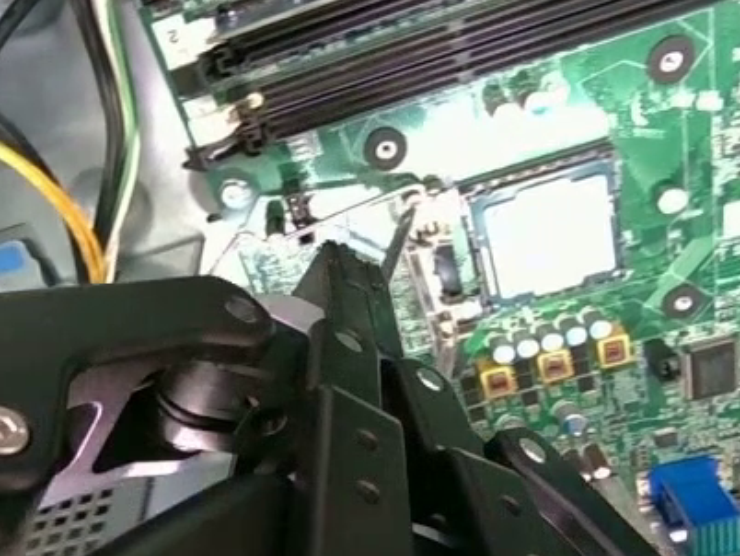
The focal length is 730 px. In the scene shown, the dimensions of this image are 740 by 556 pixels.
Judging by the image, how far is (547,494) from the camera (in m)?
0.112

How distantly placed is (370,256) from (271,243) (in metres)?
0.030

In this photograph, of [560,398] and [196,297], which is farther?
[560,398]

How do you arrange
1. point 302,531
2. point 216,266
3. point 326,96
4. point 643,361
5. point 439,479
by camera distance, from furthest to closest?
point 643,361 → point 216,266 → point 326,96 → point 439,479 → point 302,531

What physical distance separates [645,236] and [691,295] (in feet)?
0.091

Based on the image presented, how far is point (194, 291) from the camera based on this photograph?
0.110 meters

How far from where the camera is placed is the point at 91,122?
0.660ft

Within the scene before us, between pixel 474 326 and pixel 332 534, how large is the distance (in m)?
0.163

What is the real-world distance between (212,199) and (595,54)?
111mm

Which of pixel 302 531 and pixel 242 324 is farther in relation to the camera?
pixel 242 324

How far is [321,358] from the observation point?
0.363 ft

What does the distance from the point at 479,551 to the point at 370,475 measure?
15 millimetres

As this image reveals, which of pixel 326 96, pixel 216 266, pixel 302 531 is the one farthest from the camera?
pixel 216 266

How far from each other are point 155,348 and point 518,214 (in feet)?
0.453

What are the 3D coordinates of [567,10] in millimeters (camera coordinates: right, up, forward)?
(48, 65, 189)

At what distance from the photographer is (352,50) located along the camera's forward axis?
18.9cm

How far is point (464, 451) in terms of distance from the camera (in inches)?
4.00

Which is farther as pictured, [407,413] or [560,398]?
[560,398]

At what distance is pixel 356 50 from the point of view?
0.188 meters

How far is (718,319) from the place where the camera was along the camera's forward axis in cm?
24.2

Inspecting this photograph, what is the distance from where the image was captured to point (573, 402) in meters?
0.252

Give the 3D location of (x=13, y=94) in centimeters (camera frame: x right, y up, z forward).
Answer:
(-9.8, 5.1, 19.6)

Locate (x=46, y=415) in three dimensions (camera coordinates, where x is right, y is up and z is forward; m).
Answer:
(-0.034, -0.014, 0.073)
